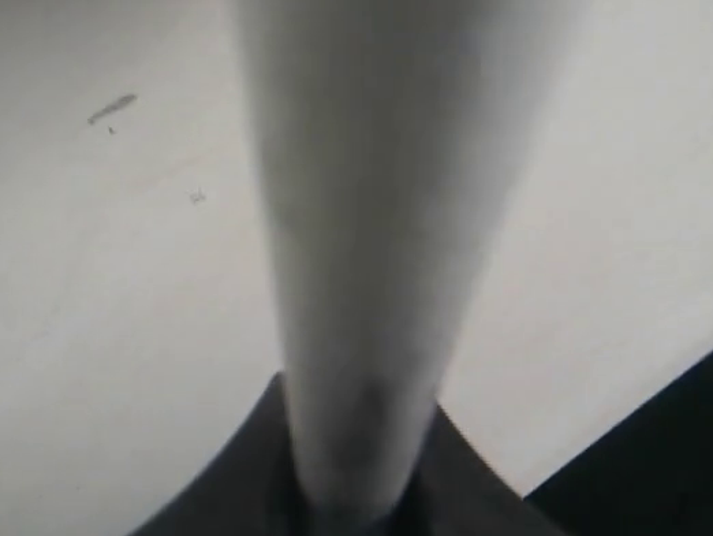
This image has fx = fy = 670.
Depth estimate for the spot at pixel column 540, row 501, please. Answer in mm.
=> 279mm or so.
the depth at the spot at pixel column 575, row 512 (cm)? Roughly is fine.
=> It's roughly 29cm from the lens.
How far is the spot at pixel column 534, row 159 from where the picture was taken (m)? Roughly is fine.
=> Roughly 0.20m.
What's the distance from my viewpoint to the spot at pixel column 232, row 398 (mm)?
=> 225mm.
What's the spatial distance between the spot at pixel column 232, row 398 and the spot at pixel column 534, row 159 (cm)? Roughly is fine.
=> That's roughly 12cm.
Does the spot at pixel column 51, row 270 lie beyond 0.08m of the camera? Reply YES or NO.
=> YES
